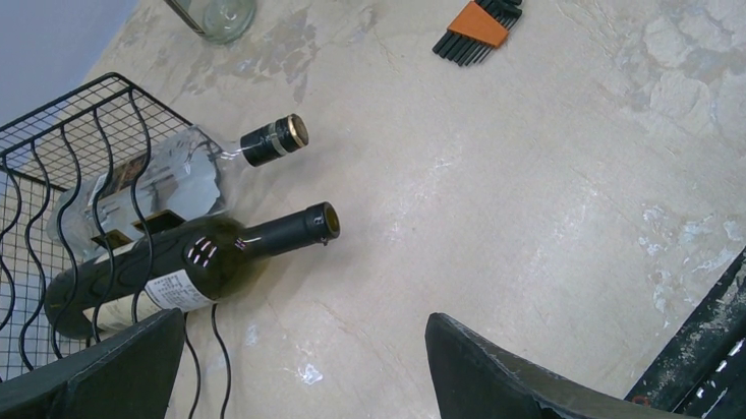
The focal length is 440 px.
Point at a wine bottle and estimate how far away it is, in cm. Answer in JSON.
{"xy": [208, 251], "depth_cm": 35.2}
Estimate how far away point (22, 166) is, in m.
0.61
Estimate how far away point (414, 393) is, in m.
0.34
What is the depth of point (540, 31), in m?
0.36
